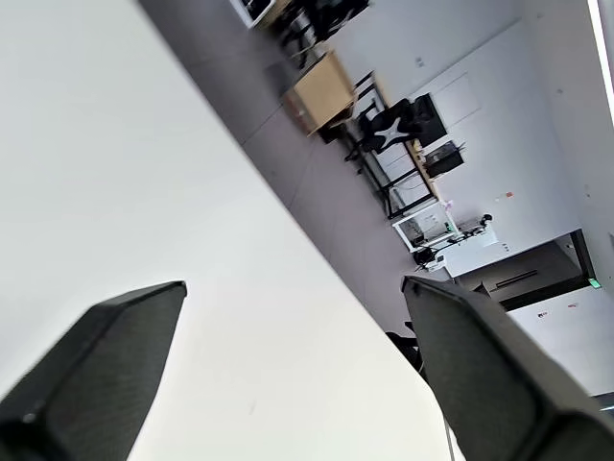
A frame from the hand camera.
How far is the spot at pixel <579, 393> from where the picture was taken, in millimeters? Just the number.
49
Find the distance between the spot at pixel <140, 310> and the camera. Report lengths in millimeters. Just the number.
73
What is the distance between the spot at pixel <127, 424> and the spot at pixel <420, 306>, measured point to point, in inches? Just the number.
3.3
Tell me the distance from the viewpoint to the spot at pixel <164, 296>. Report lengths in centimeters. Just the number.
8.6
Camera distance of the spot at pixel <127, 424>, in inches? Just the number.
2.7
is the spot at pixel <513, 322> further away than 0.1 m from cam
no
